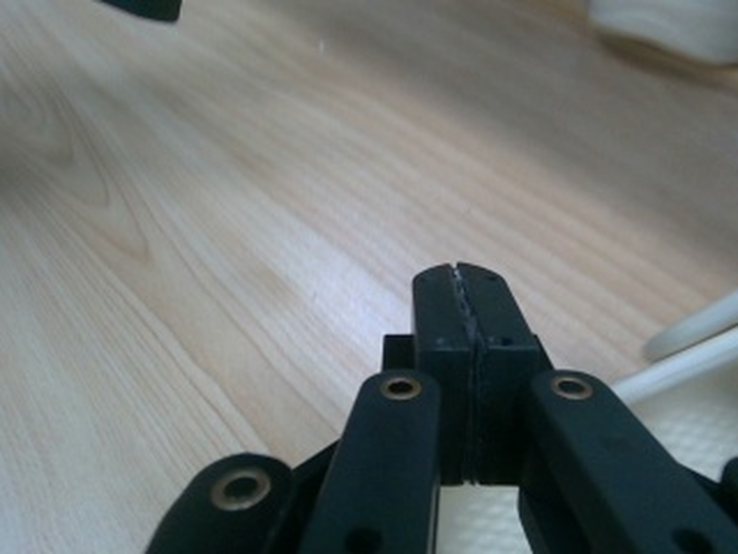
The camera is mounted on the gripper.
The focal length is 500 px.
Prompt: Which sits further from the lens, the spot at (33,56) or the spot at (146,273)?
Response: spot at (33,56)

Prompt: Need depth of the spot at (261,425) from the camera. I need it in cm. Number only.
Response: 16.5

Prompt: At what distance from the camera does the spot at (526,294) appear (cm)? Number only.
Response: 17.9

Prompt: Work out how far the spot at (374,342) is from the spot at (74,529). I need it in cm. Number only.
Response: 10.5

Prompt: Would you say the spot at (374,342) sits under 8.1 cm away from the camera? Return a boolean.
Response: False

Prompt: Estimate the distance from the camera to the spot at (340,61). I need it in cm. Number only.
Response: 27.6

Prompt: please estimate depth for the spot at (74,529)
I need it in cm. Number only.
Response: 15.4

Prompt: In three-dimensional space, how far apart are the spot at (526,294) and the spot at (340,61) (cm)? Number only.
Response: 17.4

